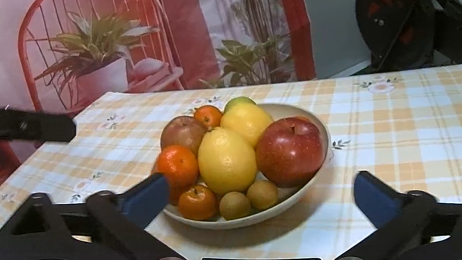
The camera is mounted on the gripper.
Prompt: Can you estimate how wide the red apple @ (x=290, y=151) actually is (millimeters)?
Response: roughly 64 mm

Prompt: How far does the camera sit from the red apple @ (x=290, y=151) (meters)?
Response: Roughly 0.249 m from the viewpoint.

